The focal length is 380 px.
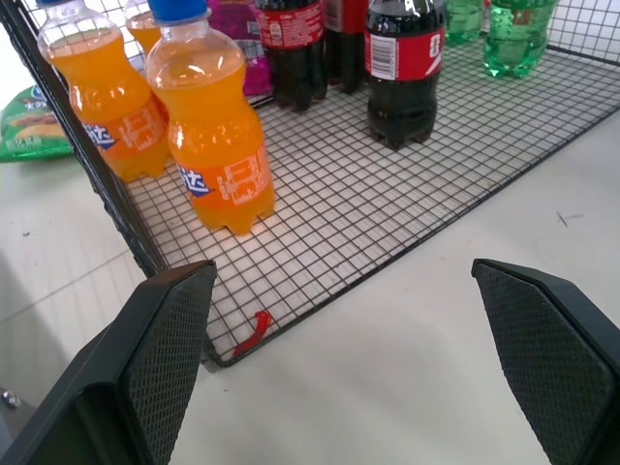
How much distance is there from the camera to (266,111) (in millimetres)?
416

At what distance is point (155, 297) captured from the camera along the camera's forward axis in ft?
0.246

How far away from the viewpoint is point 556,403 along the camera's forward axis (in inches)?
2.78

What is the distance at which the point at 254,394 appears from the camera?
201mm

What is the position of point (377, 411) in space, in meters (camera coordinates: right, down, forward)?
(0.034, 0.088, 0.188)

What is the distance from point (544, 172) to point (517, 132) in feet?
0.202

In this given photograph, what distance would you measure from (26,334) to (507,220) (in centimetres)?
33.4

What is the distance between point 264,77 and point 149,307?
398 millimetres

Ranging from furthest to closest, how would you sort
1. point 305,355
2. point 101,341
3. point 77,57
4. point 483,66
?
1. point 483,66
2. point 77,57
3. point 305,355
4. point 101,341

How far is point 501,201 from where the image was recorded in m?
0.281

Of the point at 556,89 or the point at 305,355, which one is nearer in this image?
the point at 305,355

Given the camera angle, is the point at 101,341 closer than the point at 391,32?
Yes

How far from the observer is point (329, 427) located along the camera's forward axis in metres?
0.185

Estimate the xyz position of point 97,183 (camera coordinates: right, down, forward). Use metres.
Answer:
(-0.075, -0.018, 0.135)

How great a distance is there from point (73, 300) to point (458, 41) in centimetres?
50.6

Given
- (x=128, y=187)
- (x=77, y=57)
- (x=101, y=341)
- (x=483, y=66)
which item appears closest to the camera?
(x=101, y=341)

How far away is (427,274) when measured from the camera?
0.797ft

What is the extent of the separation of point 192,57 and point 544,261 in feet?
0.796

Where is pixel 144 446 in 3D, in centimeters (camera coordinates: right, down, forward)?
(-2.8, 3.6, 6.4)

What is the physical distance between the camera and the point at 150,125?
12.52 inches

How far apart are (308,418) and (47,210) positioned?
301 millimetres

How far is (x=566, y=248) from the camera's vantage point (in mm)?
243

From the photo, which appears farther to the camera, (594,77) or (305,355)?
(594,77)
